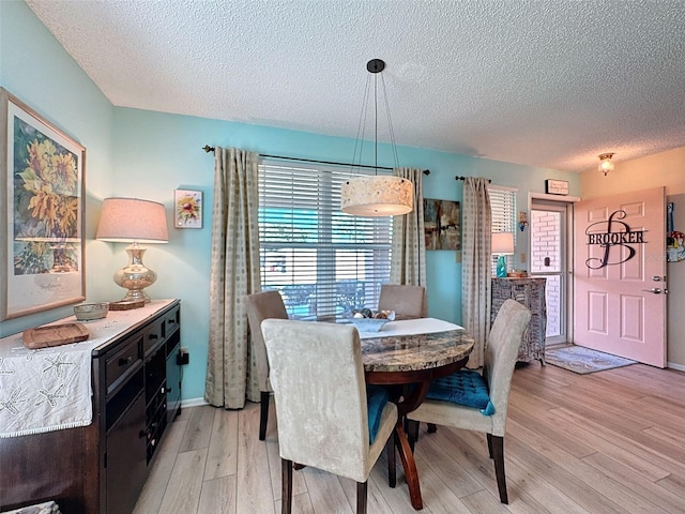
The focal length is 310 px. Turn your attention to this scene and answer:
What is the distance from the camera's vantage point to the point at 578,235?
4215mm

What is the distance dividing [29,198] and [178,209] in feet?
3.68

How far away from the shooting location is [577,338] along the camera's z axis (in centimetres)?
423

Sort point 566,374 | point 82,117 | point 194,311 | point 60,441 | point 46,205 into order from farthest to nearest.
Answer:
point 566,374, point 194,311, point 82,117, point 46,205, point 60,441

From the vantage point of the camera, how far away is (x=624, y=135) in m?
2.99

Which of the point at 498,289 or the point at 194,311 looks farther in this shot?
the point at 498,289

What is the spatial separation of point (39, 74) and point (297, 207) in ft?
5.96

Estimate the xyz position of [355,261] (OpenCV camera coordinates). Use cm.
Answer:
(14, 5, 316)

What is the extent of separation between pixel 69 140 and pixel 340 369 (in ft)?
6.56

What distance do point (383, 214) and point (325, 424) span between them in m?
1.28

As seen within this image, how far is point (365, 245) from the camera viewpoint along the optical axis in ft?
10.5

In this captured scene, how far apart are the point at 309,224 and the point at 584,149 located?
10.3ft

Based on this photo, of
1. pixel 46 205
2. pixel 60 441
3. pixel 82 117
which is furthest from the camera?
pixel 82 117

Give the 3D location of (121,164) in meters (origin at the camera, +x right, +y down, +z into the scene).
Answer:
(-1.76, -0.74, 2.44)

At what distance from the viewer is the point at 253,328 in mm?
2043

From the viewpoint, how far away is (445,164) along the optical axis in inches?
138

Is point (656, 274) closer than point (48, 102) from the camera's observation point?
No

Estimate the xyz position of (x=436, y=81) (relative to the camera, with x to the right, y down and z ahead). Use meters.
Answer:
(0.64, -1.20, 2.09)

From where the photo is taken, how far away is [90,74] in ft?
6.62

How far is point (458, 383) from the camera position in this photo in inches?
71.9

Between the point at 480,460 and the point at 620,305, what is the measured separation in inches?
127

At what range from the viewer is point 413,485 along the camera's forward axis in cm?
153

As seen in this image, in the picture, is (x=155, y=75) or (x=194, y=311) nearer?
(x=155, y=75)
